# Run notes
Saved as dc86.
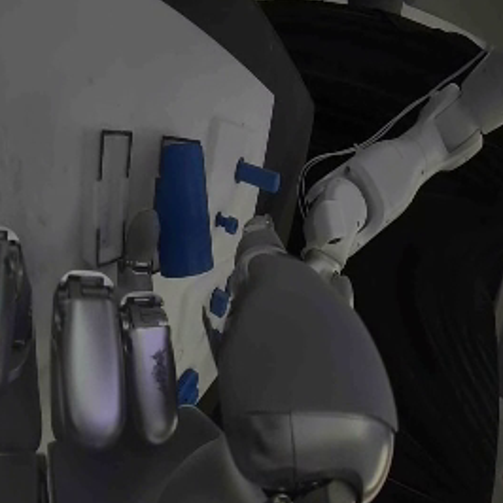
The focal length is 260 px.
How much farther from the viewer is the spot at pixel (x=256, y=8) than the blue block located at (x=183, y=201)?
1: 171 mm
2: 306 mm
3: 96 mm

3

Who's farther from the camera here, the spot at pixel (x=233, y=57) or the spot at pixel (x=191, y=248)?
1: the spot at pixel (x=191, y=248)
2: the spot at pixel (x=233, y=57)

2

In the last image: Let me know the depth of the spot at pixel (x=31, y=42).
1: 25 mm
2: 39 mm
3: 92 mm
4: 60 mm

4

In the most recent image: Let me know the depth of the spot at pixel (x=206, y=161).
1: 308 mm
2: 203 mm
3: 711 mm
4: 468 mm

2

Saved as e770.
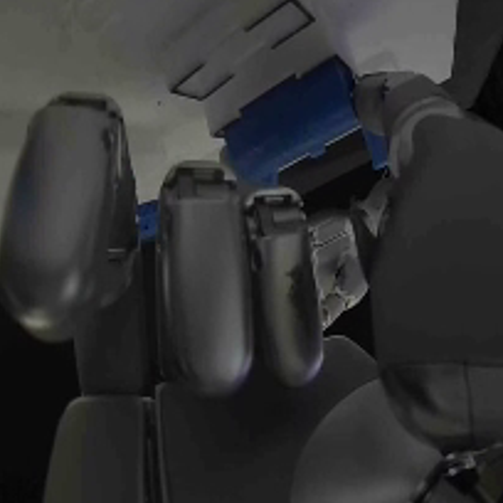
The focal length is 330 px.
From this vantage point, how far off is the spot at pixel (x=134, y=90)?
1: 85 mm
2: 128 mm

2

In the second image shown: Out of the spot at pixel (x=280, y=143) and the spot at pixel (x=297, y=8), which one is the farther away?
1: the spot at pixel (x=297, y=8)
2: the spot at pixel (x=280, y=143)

2

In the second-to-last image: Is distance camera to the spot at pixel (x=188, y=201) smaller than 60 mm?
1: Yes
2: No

2

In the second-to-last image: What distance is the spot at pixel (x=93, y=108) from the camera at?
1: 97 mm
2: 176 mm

1

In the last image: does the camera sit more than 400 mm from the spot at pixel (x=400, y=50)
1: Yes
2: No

2

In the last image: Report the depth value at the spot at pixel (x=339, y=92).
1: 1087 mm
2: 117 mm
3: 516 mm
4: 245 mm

2

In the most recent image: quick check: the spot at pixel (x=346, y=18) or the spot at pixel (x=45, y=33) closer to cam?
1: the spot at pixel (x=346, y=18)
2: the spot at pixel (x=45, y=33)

2

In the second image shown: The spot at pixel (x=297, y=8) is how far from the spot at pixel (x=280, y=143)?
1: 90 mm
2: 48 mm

2

